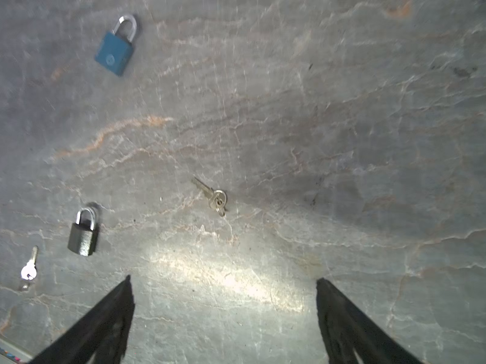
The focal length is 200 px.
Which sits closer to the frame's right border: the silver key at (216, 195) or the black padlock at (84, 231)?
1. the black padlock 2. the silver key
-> 2
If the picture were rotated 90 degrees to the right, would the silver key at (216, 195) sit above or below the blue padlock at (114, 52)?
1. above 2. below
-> 2
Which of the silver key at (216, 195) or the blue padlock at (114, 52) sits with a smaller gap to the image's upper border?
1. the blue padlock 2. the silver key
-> 1
